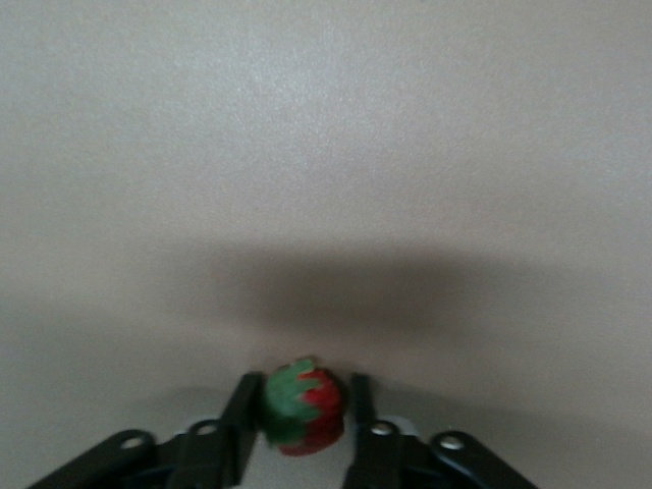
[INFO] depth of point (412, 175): 0.142 m
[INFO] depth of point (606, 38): 0.132 m
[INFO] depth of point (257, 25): 0.136 m
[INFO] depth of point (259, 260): 0.149 m
